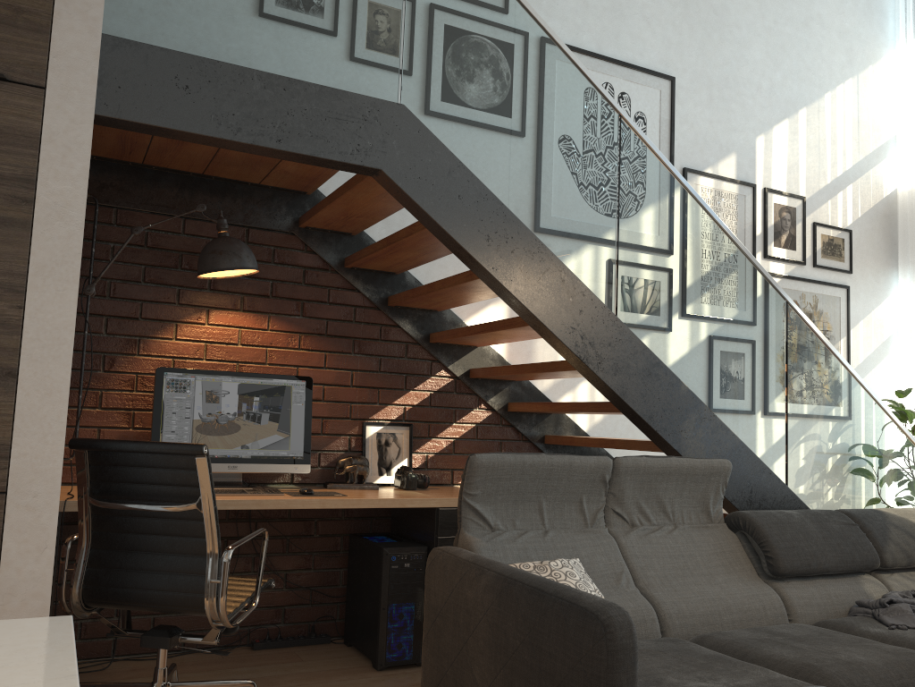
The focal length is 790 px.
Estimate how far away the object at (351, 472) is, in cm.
390.2
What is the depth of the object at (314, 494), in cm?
353.1
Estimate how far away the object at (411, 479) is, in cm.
400.8
